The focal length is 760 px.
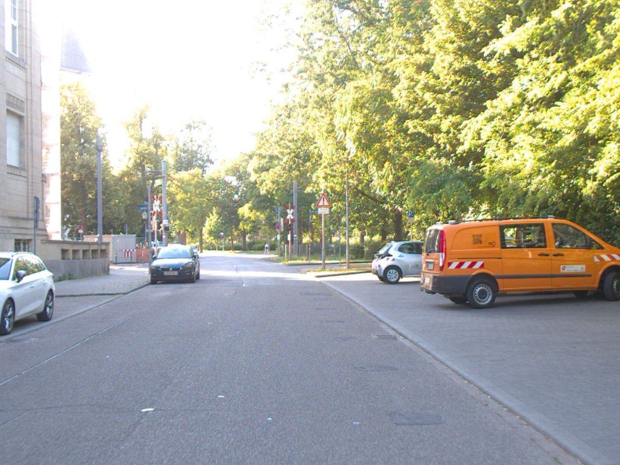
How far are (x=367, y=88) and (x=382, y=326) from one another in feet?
62.8

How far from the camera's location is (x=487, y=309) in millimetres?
16657

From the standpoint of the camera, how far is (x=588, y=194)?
18408 millimetres

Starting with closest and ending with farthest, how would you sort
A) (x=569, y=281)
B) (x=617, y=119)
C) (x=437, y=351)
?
(x=437, y=351) < (x=617, y=119) < (x=569, y=281)

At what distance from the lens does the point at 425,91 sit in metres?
27.9

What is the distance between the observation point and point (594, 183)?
18430 millimetres

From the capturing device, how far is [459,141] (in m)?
26.4

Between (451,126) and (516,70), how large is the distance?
3.15 meters

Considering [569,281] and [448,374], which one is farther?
[569,281]

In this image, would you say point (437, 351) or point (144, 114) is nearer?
point (437, 351)

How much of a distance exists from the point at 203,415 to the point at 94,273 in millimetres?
29468

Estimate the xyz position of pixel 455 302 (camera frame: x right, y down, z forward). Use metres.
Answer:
(3.60, 1.65, 18.84)

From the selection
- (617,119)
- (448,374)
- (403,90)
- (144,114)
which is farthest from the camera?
(144,114)

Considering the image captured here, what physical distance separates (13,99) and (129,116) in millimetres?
50750

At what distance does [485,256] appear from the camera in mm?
17460

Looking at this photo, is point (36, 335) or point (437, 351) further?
point (36, 335)

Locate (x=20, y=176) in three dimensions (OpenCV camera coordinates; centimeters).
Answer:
(-1014, -187, 2687)

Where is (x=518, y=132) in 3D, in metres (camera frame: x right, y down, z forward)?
(5.84, -2.67, 21.42)

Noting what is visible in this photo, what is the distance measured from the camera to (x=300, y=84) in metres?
44.7

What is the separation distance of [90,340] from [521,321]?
7.83 m

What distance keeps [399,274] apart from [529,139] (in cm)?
897

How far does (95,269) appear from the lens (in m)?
35.1

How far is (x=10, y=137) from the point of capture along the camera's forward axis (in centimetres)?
2648
